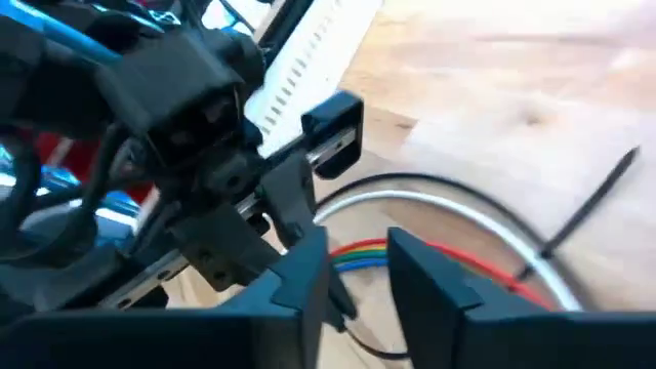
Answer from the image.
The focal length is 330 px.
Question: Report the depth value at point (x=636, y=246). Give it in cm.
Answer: Somewhere near 17.3 centimeters.

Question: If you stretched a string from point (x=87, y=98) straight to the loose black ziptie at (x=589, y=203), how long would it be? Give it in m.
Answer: I get 0.281 meters.

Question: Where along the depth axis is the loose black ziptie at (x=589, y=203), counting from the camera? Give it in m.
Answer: It's 0.193 meters away.

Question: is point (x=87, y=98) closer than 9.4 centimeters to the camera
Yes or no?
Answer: no

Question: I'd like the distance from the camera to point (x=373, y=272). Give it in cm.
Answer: Close to 26.9 centimeters.

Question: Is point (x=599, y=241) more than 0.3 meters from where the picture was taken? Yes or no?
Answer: no

